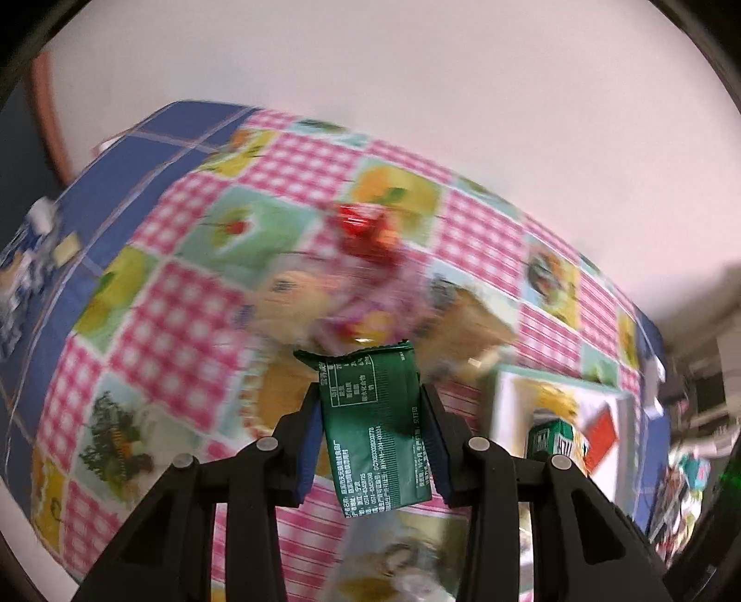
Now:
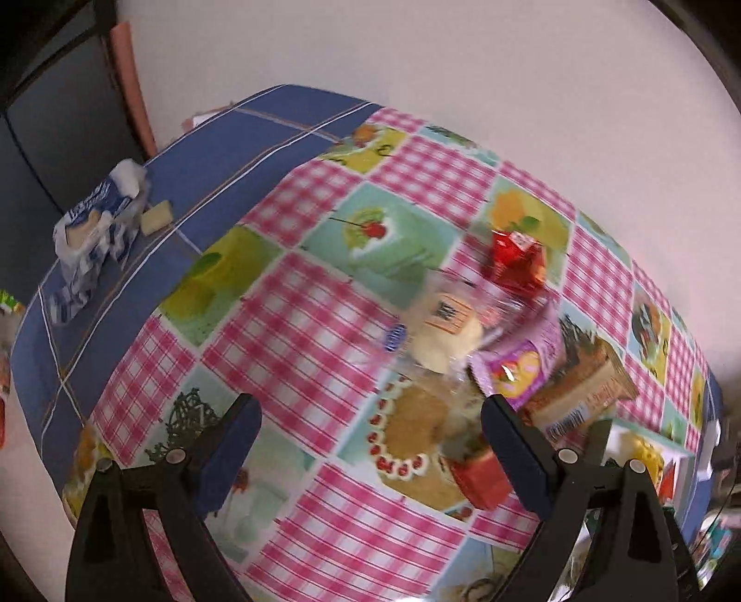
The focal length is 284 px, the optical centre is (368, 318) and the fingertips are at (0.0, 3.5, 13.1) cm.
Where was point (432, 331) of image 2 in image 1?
[270, 305]
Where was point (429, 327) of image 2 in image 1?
[267, 302]
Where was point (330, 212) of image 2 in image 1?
[201, 218]
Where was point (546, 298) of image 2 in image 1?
[404, 260]
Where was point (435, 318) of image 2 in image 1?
[271, 294]
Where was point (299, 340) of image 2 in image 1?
[178, 335]
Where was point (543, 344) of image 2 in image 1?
[394, 302]
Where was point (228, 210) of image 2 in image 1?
[121, 231]
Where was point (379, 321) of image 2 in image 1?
[240, 307]
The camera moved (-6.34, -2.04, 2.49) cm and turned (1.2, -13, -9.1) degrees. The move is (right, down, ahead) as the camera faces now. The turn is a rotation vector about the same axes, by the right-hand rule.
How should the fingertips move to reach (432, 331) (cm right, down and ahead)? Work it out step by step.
Same point in image 1: (270, 305)
Lens distortion: small
With the camera's turn undone = (270, 305) rotated by (-1.2, 13, 9.1) degrees = (340, 302)
Shift in x = 340 - 432 = -92 px
Pixels from centre = 340 - 368 = -28 px
Depth = (focal length × move right - pixels from centre × move ahead) / shift = (284 × (-6.34) - (-28) × 2.49) / (-92) = (-1800.56 - (-69.72)) / (-92) = -1730.84 / (-92) = 18.8 cm
Right of the camera = (x - centre x) × depth / focal length = (432 - 368) × 18.8 / 284 = 4.2 cm
Down from the camera = (y - centre y) × depth / focal length = (331 - 318) × 18.8 / 284 = 0.9 cm
From the fingertips = (right, down, depth) - fingertips = (4.2, 0.9, 18.8) - (0.0, 3.5, 13.1) = (4.2, -2.6, 5.7) cm
Between the fingers? no
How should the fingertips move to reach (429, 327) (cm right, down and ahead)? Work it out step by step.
Same point in image 1: (267, 302)
Lens distortion: small
With the camera's turn undone = (267, 302) rotated by (-1.2, 13, 9.1) degrees = (338, 299)
Shift in x = 338 - 429 = -91 px
Pixels from centre = 338 - 368 = -30 px
Depth = (focal length × move right - pixels from centre × move ahead) / shift = (284 × (-6.34) - (-30) × 2.49) / (-91) = (-1800.56 - (-74.7)) / (-91) = -1725.86 / (-91) = 19.0 cm
Right of the camera = (x - centre x) × depth / focal length = (429 - 368) × 19.0 / 284 = 4.1 cm
Down from the camera = (y - centre y) × depth / focal length = (327 - 318) × 19.0 / 284 = 0.6 cm
From the fingertips = (right, down, depth) - fingertips = (4.1, 0.6, 19.0) - (0.0, 3.5, 13.1) = (4.1, -2.9, 5.9) cm
Between the fingers? no
